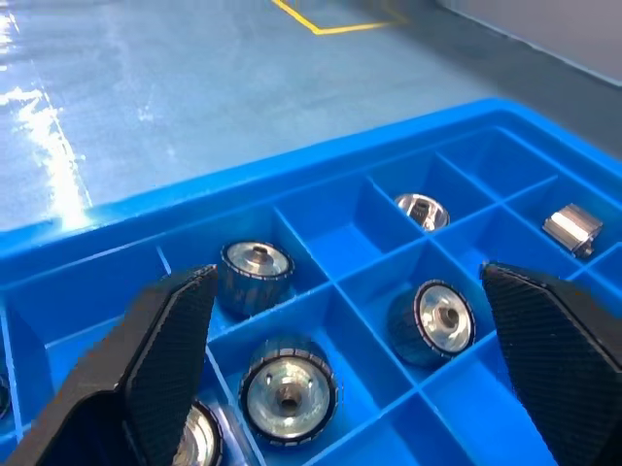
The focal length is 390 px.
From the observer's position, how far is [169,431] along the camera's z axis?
0.070m

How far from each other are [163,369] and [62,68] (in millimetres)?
374

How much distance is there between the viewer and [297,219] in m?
0.193

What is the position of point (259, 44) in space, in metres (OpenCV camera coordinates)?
(-0.050, -0.203, 0.407)

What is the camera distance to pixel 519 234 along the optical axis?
0.648ft

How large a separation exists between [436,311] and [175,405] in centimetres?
12.3

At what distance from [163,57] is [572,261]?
37.0cm

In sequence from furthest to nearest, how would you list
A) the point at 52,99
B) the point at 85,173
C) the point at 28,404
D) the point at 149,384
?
1. the point at 52,99
2. the point at 85,173
3. the point at 28,404
4. the point at 149,384

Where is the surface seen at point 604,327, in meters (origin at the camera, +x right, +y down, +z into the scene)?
(0.052, 0.016, 0.066)

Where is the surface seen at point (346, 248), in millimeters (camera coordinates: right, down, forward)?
(22, 7, 211)

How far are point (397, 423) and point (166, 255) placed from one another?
11.2 centimetres

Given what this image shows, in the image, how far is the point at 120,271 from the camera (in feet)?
0.492

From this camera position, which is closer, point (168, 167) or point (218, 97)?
point (168, 167)

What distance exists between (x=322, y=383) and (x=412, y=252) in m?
0.076

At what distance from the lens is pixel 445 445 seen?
12.9 cm

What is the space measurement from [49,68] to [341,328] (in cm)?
35.1

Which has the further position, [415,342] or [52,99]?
[52,99]

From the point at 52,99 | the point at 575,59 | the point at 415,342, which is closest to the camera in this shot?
the point at 415,342

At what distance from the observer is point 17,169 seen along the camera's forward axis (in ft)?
0.807

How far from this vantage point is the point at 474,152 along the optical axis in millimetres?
240

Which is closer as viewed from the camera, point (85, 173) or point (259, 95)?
point (85, 173)

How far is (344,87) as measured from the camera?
36.1cm

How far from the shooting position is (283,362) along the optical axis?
0.471 feet
